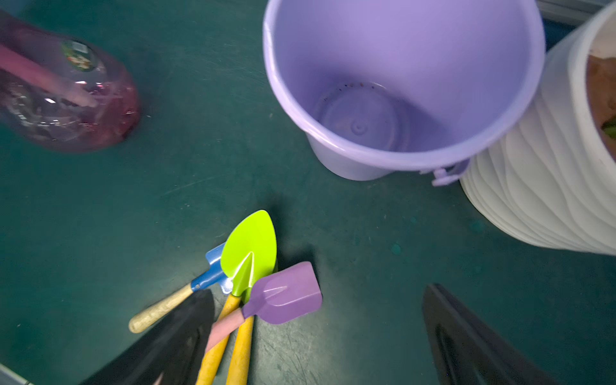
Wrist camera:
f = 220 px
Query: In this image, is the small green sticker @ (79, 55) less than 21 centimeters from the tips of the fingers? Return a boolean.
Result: False
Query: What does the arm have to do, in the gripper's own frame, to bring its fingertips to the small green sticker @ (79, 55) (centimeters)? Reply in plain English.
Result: The TCP reaches the small green sticker @ (79, 55) after a tool-frame translation of 27.6 centimeters left, 9.9 centimeters up and 22.3 centimeters forward.
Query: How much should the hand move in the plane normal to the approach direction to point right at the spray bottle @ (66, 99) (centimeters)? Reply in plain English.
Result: The alignment correction needed for the spray bottle @ (66, 99) in the gripper frame is 29.6 centimeters left and 5.4 centimeters up.
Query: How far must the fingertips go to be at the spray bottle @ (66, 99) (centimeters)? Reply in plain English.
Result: The spray bottle @ (66, 99) sits 36.5 centimeters from the gripper's fingertips.
